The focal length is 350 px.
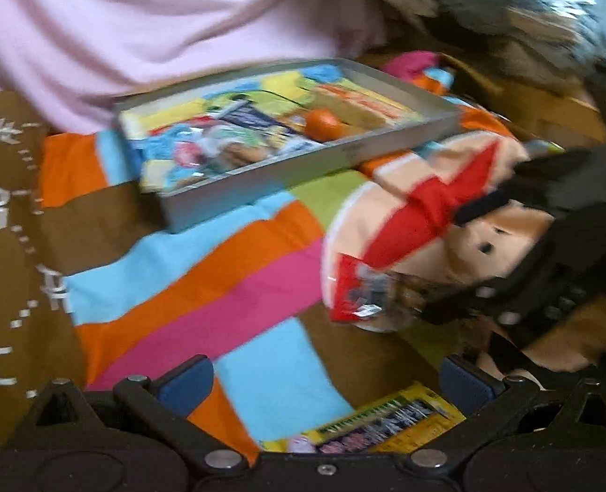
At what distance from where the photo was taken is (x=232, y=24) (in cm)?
42.7

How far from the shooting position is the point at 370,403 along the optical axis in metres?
0.182

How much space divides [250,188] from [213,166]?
0.109ft

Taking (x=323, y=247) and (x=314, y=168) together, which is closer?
(x=323, y=247)

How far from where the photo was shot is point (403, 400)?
0.182 metres

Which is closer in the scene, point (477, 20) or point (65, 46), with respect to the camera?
point (65, 46)

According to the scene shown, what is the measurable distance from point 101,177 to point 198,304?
17.3 centimetres

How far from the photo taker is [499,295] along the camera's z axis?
0.503ft

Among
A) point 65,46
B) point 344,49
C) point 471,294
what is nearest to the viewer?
point 471,294

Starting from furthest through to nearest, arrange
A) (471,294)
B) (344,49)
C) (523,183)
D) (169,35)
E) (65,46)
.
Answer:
1. (344,49)
2. (169,35)
3. (65,46)
4. (523,183)
5. (471,294)

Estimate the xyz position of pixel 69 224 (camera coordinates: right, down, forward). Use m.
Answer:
(-0.186, -0.021, 0.235)

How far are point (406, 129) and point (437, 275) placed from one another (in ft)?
0.512

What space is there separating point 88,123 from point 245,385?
35.4 cm

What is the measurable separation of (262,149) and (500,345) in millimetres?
229

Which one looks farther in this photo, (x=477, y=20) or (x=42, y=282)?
(x=477, y=20)

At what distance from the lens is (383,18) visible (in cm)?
55.8

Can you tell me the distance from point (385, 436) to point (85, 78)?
0.449m

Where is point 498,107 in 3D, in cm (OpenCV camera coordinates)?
(30.1, -22.5, 46.2)

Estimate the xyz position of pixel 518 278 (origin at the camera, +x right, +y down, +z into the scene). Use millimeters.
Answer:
(104, 14, 147)

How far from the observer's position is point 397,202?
30.4 cm

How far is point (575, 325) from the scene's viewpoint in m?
0.195

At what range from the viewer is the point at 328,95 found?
38.4 cm

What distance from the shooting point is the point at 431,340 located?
22.6cm
